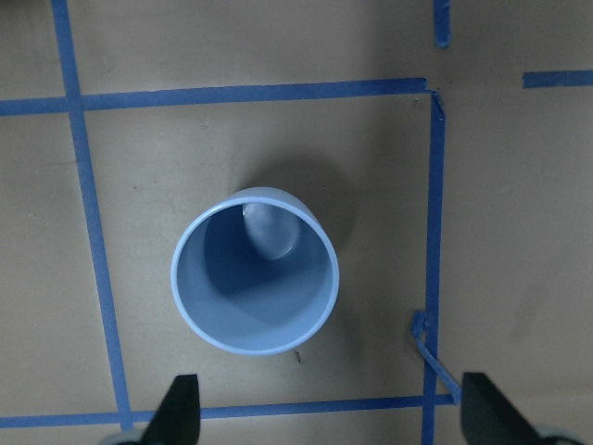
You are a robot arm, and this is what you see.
1. Can you tell how far the spot at (295, 113) is from the camera, in meters? Reply in plain English.
Depth: 0.282 m.
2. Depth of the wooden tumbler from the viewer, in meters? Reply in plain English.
This photo doesn't show any wooden tumbler.
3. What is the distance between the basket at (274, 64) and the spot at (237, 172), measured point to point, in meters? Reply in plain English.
I don't see the basket anywhere in the frame.
4. Point to the blue cup, then give the depth in meters.
(254, 283), 0.279 m
